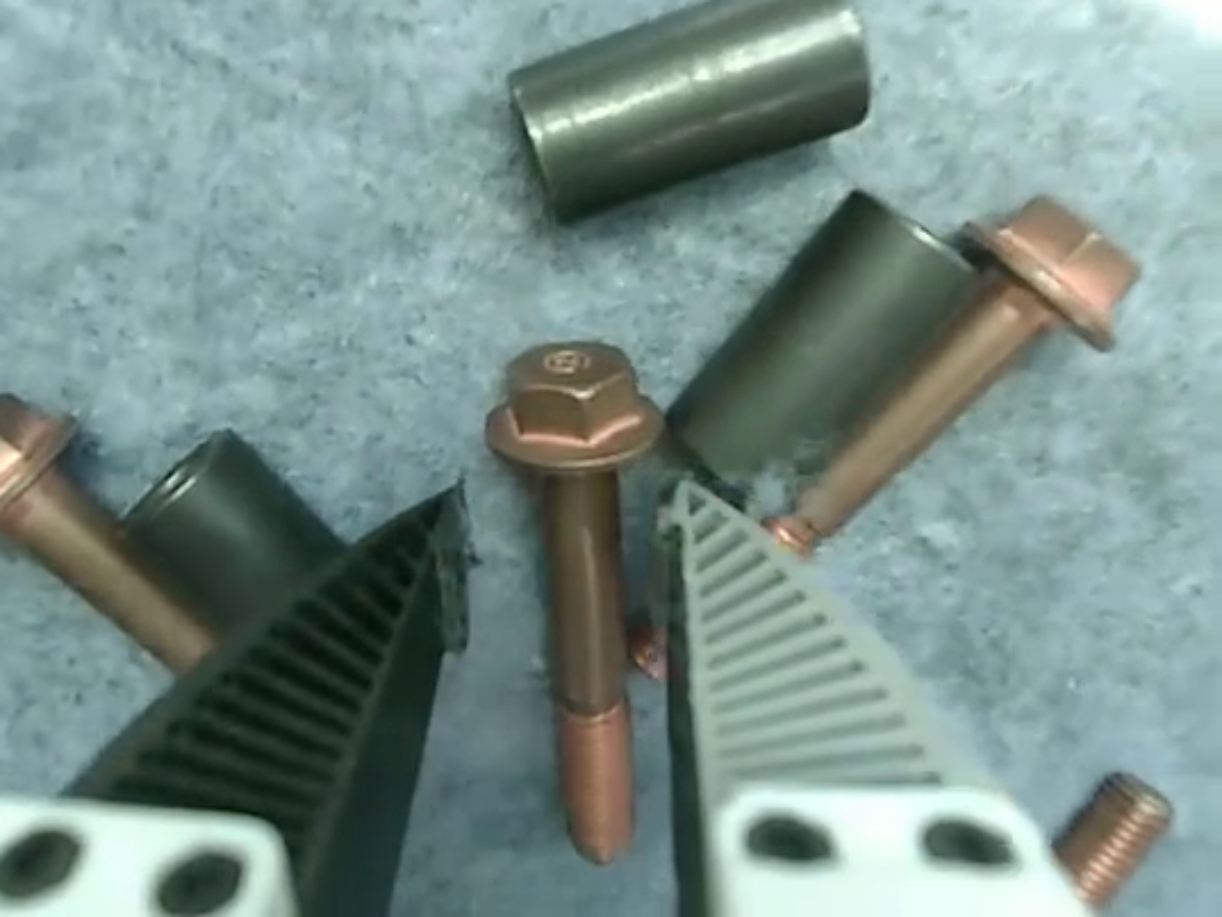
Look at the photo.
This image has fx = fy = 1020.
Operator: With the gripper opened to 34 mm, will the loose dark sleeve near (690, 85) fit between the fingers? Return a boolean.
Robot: True
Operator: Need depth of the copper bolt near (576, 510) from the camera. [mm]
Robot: 123 mm
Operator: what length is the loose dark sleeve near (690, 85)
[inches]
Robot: 1.4 in
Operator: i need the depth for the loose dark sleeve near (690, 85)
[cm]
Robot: 10.6 cm
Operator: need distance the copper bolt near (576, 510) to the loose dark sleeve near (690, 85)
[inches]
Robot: 2.0 in
